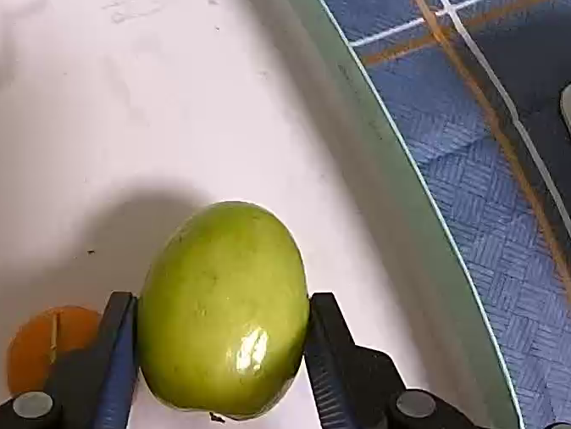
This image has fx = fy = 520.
Query: Would the green fruit at 221,320 be narrow enough to fit between fingers spread 0.56 inches apart?
Options: Yes | No
Result: No
Query: Horizontal direction for moving the orange at 57,331 to the green fruit at 221,320? (left/right)
Options: right | left
Result: right
